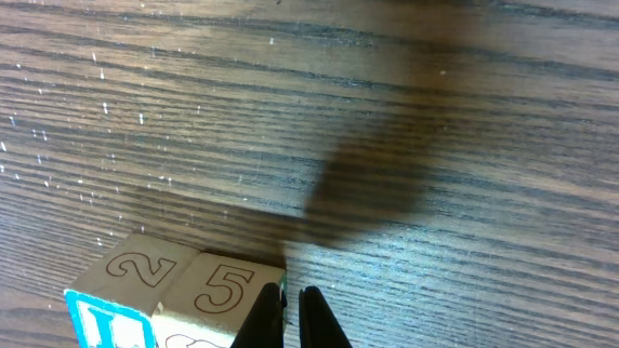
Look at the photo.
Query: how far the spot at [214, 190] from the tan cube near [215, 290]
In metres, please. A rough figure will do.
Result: 0.03 metres
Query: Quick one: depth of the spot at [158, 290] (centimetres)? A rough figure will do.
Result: 10 centimetres
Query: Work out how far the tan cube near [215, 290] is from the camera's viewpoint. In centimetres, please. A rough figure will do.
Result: 10 centimetres
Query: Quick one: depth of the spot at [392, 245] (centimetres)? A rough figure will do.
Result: 10 centimetres
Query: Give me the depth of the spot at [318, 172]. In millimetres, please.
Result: 99 millimetres
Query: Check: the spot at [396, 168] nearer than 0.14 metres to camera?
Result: Yes
